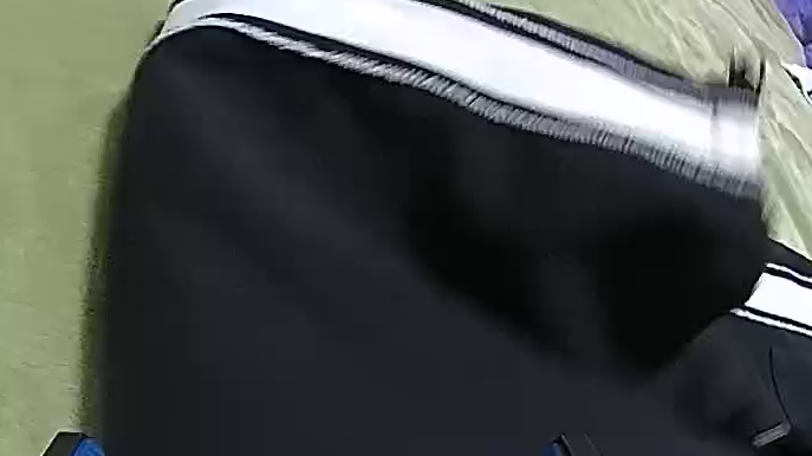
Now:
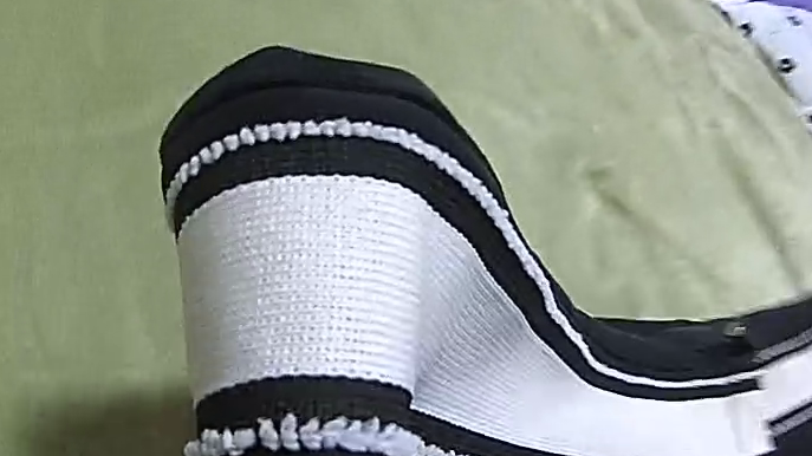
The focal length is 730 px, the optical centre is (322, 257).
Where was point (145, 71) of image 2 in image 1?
out of view
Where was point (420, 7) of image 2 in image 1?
out of view
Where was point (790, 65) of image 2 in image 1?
out of view
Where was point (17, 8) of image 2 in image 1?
out of view
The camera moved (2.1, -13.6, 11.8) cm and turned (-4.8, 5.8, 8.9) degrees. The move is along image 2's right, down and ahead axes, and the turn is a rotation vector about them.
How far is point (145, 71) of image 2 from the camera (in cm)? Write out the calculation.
Same point in image 1: out of view, so can't triangulate
Depth ≈ 29.0 cm
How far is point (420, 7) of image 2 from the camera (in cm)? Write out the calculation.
Same point in image 1: out of view, so can't triangulate
Depth ≈ 44.2 cm
